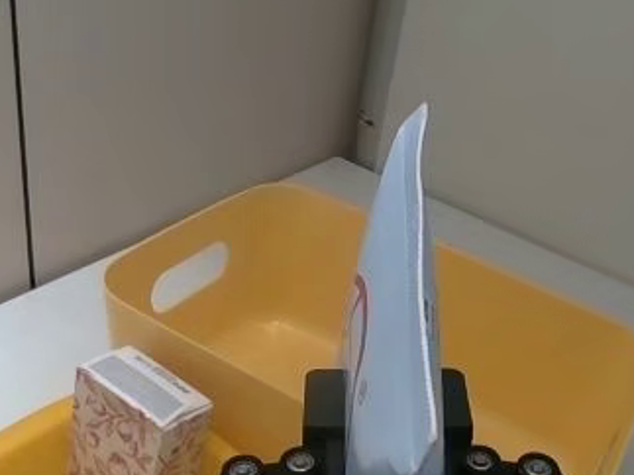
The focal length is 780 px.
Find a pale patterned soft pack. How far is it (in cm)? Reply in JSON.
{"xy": [142, 424], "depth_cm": 37.8}
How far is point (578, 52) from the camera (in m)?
0.738
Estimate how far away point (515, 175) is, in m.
0.825
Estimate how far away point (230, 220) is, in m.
0.547
